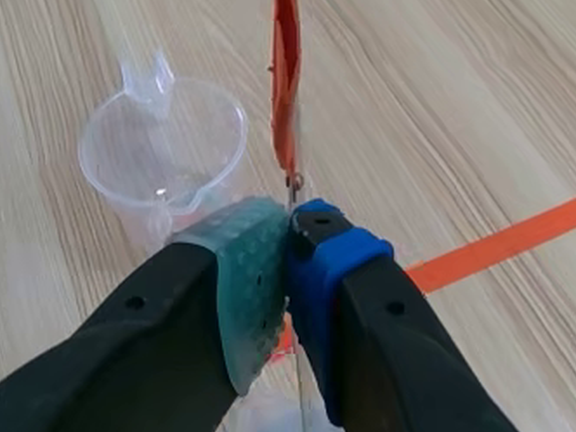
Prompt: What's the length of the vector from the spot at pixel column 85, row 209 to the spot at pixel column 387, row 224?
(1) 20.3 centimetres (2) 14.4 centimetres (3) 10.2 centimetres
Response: 1

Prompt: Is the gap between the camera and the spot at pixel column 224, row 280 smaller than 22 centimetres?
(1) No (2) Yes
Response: 2

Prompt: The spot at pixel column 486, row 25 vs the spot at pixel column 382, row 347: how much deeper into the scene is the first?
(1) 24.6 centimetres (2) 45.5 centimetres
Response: 2

